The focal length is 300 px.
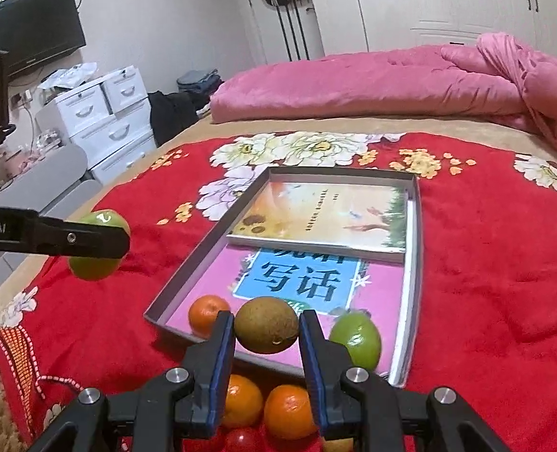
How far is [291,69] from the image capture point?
0.849 m

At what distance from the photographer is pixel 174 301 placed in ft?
0.908

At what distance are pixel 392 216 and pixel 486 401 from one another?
234 mm

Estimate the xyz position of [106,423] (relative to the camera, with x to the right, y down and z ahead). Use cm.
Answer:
(-4.7, 5.3, 5.6)

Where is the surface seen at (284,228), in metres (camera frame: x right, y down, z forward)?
(0.008, 0.003, 0.346)

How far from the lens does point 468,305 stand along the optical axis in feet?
0.705

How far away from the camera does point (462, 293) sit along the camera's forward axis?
226mm

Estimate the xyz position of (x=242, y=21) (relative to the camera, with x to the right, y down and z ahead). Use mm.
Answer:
(-399, -2427, 2842)

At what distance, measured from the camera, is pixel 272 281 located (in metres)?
0.293

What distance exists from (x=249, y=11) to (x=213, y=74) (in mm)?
1459

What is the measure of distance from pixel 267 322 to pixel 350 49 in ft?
9.059

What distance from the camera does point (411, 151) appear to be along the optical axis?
451 millimetres

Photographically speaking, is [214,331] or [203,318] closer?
[214,331]

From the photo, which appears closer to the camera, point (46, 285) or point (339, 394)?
point (339, 394)

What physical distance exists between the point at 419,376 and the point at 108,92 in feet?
5.434

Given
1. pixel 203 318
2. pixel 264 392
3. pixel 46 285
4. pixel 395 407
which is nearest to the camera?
pixel 395 407

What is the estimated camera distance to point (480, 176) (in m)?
0.351

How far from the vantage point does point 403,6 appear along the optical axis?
179.5 centimetres

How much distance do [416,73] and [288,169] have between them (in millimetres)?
526

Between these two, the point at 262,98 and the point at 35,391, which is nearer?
the point at 35,391

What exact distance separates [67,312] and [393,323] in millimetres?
381

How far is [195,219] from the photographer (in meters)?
0.408

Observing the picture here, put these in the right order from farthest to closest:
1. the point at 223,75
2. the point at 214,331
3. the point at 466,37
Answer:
1. the point at 223,75
2. the point at 466,37
3. the point at 214,331
